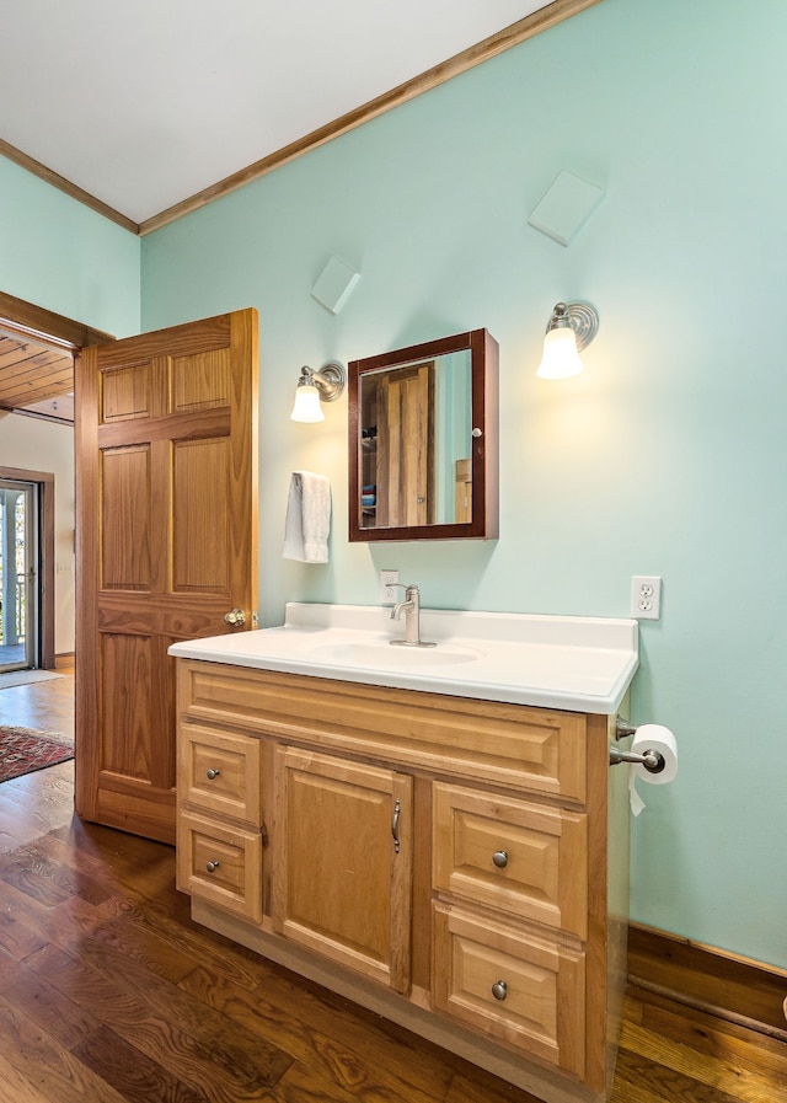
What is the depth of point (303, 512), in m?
1.904
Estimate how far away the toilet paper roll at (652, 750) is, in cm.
106.0
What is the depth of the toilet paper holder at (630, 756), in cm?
106.4
